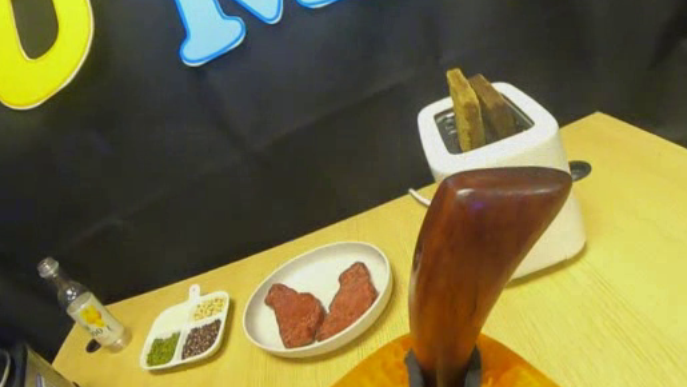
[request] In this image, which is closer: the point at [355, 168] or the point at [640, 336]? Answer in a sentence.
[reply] The nearer one is the point at [640, 336].
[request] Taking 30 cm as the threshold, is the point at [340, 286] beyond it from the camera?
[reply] yes
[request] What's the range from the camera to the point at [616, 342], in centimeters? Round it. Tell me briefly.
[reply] 27 cm from the camera.
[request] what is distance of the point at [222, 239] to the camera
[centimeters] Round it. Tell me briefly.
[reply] Looks like 81 cm.
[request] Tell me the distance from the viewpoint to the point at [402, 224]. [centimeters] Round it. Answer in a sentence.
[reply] It's 63 cm away.
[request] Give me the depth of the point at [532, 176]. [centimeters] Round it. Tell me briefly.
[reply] Maybe 9 cm.
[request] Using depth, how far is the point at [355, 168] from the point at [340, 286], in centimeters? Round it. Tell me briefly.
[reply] Estimated: 28 cm.
